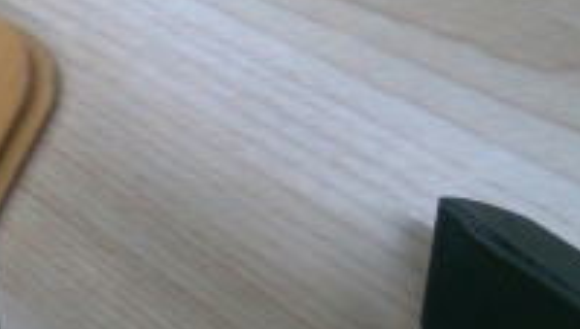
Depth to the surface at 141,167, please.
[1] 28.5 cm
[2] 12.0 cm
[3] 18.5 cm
[2] 12.0 cm
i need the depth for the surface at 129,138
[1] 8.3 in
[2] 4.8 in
[2] 4.8 in
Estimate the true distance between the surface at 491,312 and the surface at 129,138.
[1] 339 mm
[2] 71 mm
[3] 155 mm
[2] 71 mm
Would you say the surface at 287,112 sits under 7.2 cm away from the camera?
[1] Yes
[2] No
[2] No
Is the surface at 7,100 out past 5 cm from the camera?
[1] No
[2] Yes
[2] Yes
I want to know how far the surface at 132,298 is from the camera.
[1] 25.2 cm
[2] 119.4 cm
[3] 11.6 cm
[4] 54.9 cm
[3] 11.6 cm
